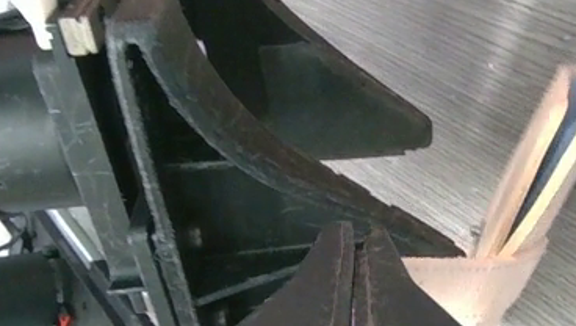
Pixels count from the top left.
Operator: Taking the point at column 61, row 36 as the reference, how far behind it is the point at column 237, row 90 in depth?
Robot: 3.4 in.
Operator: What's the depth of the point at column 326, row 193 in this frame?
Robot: 6.7 in.
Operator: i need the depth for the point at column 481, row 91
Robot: 10.2 in.
